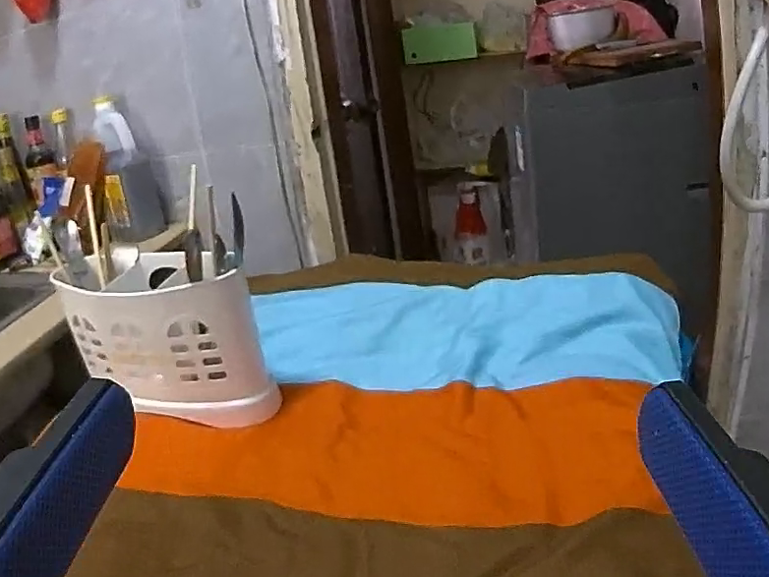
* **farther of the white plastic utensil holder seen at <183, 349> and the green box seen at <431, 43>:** green box
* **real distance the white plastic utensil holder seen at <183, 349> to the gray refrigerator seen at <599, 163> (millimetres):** 1040
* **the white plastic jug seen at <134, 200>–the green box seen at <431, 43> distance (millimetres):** 1326
